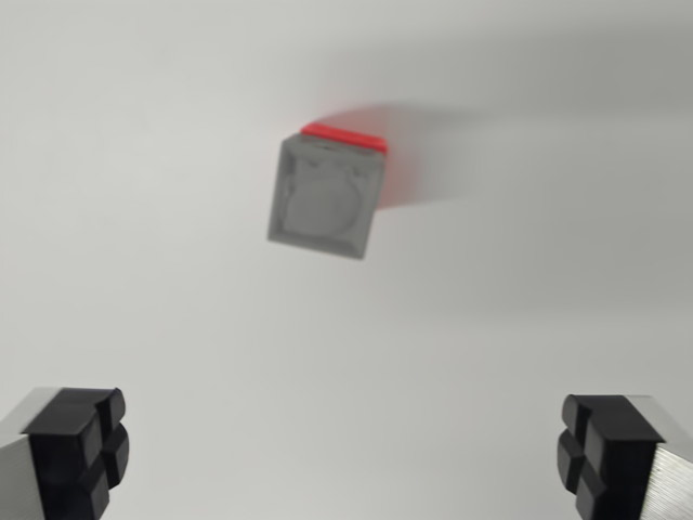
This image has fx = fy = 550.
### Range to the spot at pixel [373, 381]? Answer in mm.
Depth: 439 millimetres.

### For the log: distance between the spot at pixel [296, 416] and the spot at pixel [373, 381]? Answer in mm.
They're about 71 millimetres apart.

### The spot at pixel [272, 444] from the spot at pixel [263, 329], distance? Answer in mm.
approx 104 millimetres

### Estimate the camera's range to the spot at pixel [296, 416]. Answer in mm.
Depth: 451 millimetres.

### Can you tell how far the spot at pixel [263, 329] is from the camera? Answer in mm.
About 429 millimetres.

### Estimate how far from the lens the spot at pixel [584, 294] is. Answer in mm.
It's 412 millimetres away.

